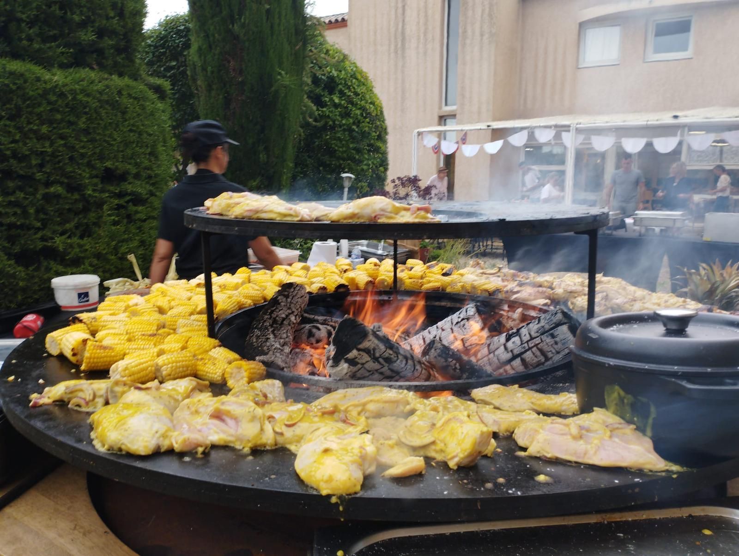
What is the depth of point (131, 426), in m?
1.975
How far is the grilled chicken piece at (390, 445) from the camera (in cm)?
201.6
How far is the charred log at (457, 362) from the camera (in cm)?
282.8
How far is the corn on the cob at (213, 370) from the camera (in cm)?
264.6
